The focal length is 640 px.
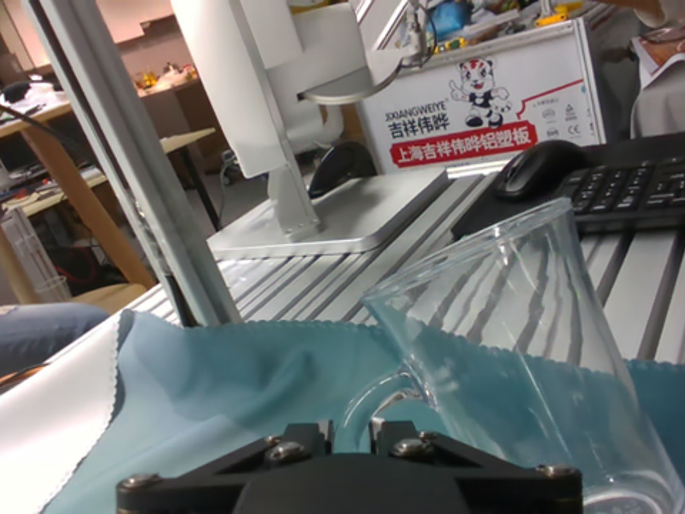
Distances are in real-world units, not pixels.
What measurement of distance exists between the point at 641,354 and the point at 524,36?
6.810 ft

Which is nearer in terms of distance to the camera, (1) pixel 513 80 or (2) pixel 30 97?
(2) pixel 30 97

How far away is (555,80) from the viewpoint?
7.357 feet

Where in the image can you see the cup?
[514, 329]

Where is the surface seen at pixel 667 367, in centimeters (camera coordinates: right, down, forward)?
(17.7, 6.0, 34.8)

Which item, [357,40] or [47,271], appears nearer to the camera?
[357,40]

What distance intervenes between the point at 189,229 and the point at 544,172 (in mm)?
364

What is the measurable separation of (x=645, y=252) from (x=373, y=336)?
217 mm

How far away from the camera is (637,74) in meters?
2.375

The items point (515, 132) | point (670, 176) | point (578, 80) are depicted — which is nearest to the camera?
point (670, 176)

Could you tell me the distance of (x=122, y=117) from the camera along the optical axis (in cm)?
41.1

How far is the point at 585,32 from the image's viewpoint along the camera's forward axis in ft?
6.964

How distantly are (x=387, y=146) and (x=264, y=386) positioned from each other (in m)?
2.413

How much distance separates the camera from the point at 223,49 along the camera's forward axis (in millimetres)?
663

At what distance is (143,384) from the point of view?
1.700 ft

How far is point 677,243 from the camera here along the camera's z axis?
472mm

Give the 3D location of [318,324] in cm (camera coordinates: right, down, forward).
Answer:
(-1.6, 4.6, 43.9)

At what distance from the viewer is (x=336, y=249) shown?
681mm
